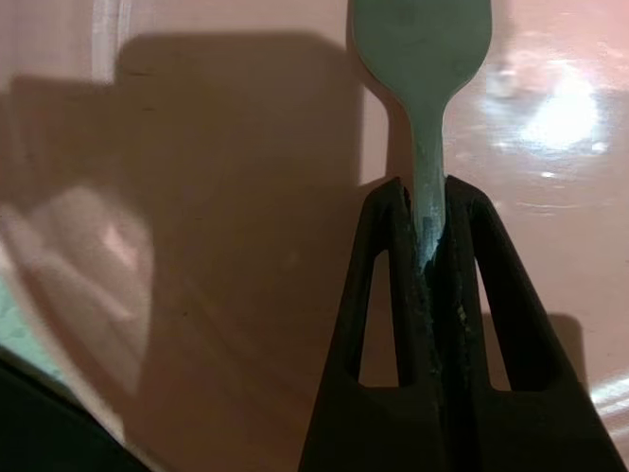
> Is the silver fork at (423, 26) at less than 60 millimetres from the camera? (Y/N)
N
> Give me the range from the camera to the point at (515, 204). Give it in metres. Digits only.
0.121
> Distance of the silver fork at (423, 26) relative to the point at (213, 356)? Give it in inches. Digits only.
3.1
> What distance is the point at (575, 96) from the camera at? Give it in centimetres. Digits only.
11.5
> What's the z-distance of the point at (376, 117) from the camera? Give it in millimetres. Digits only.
125
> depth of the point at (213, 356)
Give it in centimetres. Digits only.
13.0
